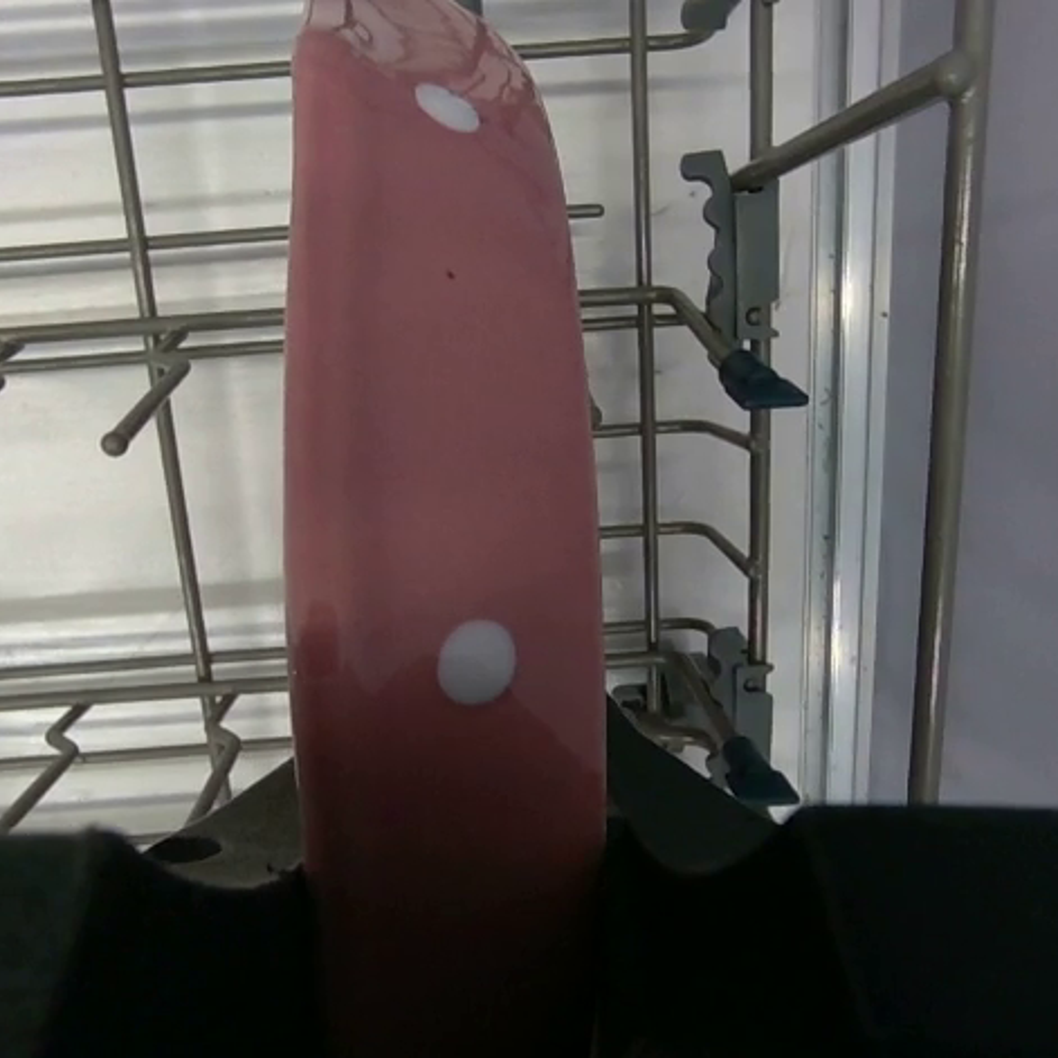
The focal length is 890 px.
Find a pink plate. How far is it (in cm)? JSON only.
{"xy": [443, 571], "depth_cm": 7.2}
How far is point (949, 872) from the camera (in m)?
0.033
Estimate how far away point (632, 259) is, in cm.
25.9
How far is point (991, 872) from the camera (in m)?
0.033
